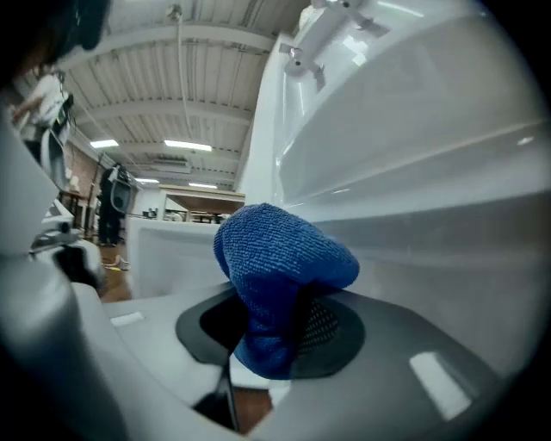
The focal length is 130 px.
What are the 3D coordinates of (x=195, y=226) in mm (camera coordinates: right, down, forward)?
(-114, 12, 174)

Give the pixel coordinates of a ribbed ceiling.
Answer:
[129, 77]

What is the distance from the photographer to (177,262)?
0.644 ft

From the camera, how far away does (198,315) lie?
0.152 ft

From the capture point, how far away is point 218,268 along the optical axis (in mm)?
209

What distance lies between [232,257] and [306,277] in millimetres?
44

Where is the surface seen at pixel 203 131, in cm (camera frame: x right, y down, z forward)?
(-179.8, -221.2, 277.1)

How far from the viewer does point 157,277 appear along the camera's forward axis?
186 mm

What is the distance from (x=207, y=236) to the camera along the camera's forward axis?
182mm

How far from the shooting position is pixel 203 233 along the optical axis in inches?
6.96

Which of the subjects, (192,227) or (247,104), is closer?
(192,227)

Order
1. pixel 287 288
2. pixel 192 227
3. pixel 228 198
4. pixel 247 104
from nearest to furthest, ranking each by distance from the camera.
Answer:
pixel 287 288 < pixel 192 227 < pixel 228 198 < pixel 247 104

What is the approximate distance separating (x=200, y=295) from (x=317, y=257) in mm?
70

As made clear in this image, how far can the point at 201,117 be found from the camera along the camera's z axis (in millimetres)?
2327

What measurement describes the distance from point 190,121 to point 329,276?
3802mm

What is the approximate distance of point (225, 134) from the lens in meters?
2.988

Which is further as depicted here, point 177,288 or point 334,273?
point 177,288

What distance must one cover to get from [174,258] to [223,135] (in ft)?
12.427
